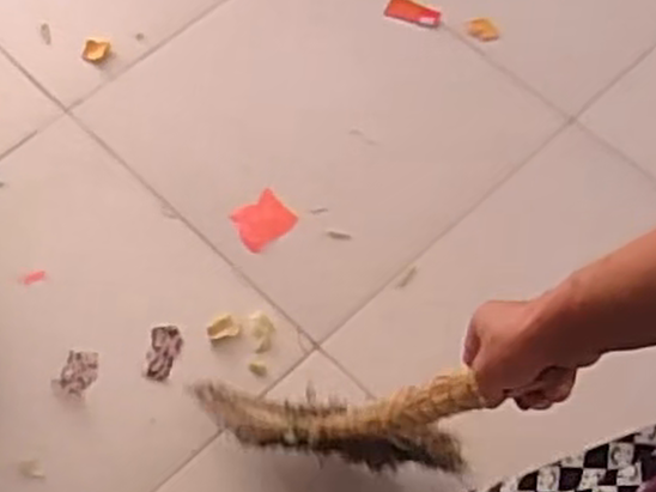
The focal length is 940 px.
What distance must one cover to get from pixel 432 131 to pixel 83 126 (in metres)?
0.63

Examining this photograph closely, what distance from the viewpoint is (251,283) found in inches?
60.05

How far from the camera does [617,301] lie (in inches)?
22.30

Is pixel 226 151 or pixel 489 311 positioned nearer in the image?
pixel 489 311

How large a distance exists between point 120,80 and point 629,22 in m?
0.98

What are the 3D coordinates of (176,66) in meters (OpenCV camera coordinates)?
(-0.285, -0.337, 1.781)

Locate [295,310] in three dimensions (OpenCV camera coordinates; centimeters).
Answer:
(-5.3, 10.3, 150.4)

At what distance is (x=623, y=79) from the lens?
1809mm

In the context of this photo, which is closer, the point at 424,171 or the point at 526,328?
the point at 526,328

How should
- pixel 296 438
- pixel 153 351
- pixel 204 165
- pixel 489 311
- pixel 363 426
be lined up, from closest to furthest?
pixel 489 311 → pixel 363 426 → pixel 296 438 → pixel 153 351 → pixel 204 165

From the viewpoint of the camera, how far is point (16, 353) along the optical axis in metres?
1.42

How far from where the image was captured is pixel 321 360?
1.45 meters

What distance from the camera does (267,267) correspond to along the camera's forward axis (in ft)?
5.08

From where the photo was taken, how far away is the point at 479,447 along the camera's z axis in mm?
1274

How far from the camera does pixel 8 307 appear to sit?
1.46 m

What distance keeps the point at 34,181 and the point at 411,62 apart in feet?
2.39

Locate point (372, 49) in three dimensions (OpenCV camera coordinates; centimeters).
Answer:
(8.4, -37.3, 182.7)

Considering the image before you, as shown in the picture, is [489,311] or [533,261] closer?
[489,311]

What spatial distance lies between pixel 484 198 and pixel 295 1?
0.58 metres

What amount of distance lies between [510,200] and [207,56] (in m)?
0.63

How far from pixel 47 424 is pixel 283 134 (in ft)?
2.17

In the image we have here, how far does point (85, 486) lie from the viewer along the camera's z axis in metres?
1.32

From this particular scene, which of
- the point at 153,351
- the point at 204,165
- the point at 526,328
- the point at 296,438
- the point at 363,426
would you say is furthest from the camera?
the point at 204,165
